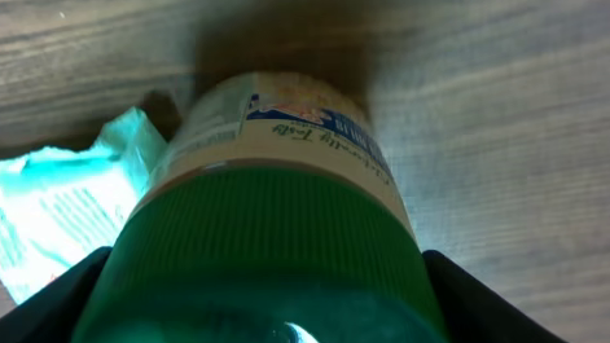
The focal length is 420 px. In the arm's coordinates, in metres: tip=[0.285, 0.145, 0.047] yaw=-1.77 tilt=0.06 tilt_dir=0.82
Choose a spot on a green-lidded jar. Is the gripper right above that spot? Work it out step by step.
Green-lidded jar: at (266, 262)
Spot straight below the gripper: (283, 156)
Offset right in the image: about 0.001 m
Offset up in the image: about 0.023 m, after correcting for the viewing angle (in raw pixels, the point is below the landing spot)
Image right, in the arm's axes = (cos(yaw), sin(yaw)) = (cos(-1.77), sin(-1.77)) = (-0.198, -0.980)
Image up, in the arm's axes = (-sin(yaw), cos(yaw)) = (0.980, -0.198)
Move = offset right * image right + offset up * image up = 0.001 * (-0.198, -0.980) + 0.023 * (0.980, -0.198) = (0.022, -0.006) m
New position = tip + move = (0.285, 0.145) + (0.022, -0.006) = (0.307, 0.139) m
Distance to move = sqrt(0.022^2 + (-0.006)^2) = 0.023 m
Lined up (within 0.02 m)? 0.023 >= 0.02, so no
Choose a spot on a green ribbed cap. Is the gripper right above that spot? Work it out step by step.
Green ribbed cap: at (248, 223)
Spot straight below the gripper: (283, 156)
Offset right in the image: about -0.004 m
Offset up in the image: about 0.024 m, after correcting for the viewing angle (in raw pixels, the point is below the landing spot)
Image right, in the arm's axes = (cos(yaw), sin(yaw)) = (cos(-1.77), sin(-1.77)) = (-0.198, -0.980)
Image up, in the arm's axes = (-sin(yaw), cos(yaw)) = (0.980, -0.198)
Move = offset right * image right + offset up * image up = -0.004 * (-0.198, -0.980) + 0.024 * (0.980, -0.198) = (0.024, -0.001) m
New position = tip + move = (0.285, 0.145) + (0.024, -0.001) = (0.309, 0.144) m
Distance to move = sqrt(0.024^2 + (-0.001)^2) = 0.024 m
Lined up (within 0.02 m)? 0.024 >= 0.02, so no
